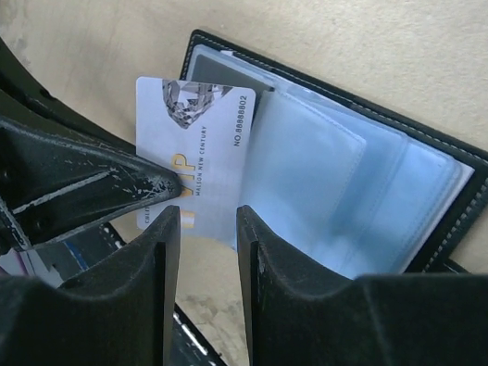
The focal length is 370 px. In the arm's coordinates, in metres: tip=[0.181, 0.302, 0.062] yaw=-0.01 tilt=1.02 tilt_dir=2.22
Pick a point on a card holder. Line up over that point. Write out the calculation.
Card holder: at (462, 172)
Where the gripper would land: (267, 196)
Offset right in the picture ~ 0.079 m
Offset up in the picture ~ 0.020 m
Picture right, in the arm's axes = (cos(yaw), sin(yaw)) = (cos(-0.01), sin(-0.01)) = (1.000, -0.010)
Picture up, in the arm's axes = (-sin(yaw), cos(yaw)) = (0.010, 1.000)
Move = offset right * picture right + offset up * picture up = 0.079 * (1.000, -0.010) + 0.020 * (0.010, 1.000) = (0.079, 0.019) m
New position = tip + move = (0.181, 0.302) + (0.079, 0.019) = (0.260, 0.321) m
Distance to move = sqrt(0.079**2 + 0.019**2) = 0.081 m
Lined up already (within 0.02 m)? 0.081 >= 0.02, so no
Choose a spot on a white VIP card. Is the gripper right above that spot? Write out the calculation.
White VIP card: at (193, 124)
Where the gripper would land: (267, 196)
Offset right in the picture ~ -0.024 m
Offset up in the picture ~ 0.035 m
Picture right, in the arm's axes = (cos(yaw), sin(yaw)) = (cos(-0.01), sin(-0.01)) = (1.000, -0.010)
Picture up, in the arm's axes = (-sin(yaw), cos(yaw)) = (0.010, 1.000)
Move = offset right * picture right + offset up * picture up = -0.024 * (1.000, -0.010) + 0.035 * (0.010, 1.000) = (-0.024, 0.035) m
New position = tip + move = (0.181, 0.302) + (-0.024, 0.035) = (0.157, 0.337) m
Distance to move = sqrt((-0.024)**2 + 0.035**2) = 0.042 m
Lined up (within 0.02 m)? 0.042 >= 0.02, so no
